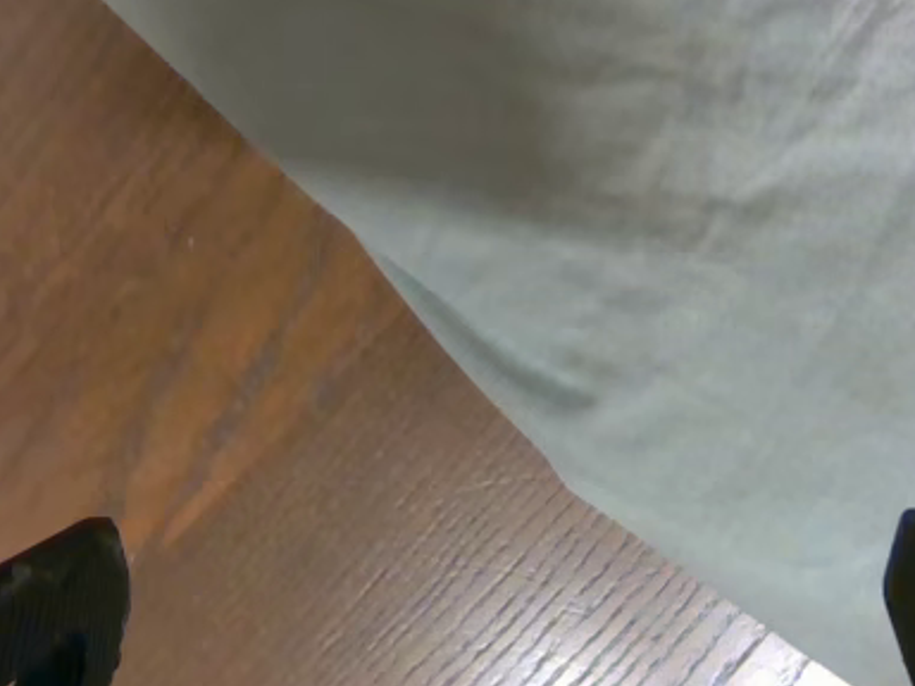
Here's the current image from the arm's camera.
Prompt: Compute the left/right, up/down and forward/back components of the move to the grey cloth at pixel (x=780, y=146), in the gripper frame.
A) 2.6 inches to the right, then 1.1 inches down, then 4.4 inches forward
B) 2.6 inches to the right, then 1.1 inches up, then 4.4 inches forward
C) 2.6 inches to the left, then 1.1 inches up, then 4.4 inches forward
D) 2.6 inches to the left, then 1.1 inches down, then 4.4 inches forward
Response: B

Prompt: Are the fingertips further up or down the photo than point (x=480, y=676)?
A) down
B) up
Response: B

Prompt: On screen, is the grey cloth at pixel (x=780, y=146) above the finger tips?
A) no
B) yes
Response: B

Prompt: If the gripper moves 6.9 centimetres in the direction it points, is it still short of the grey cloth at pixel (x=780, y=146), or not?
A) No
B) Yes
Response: B

